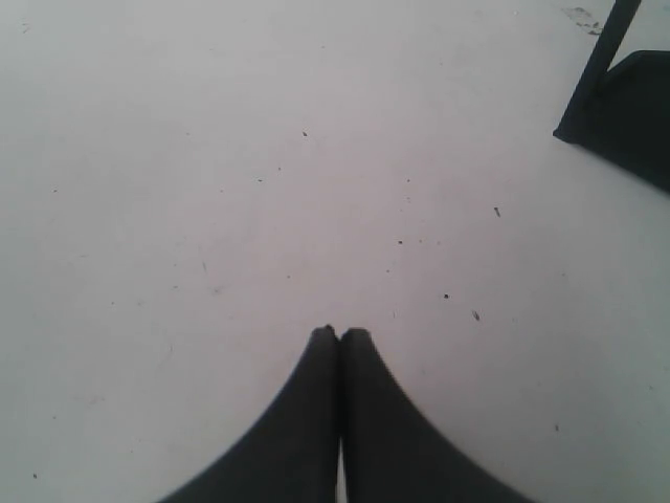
Between point [195, 314] and the point at pixel [263, 158], which is further from where the shot was taken?
The point at pixel [263, 158]
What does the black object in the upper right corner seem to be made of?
It looks like it could be black plastic or painted metal, but the photo doesn't show enough to be certain.
Depth reading at point [515, 377]?
24.3 cm
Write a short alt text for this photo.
Dark gripper fingers point over a pale, speckled surface, with part of a black object at the upper right.
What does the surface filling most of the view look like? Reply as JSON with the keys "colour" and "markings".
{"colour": "pale grey", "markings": "scattered small dark specks"}
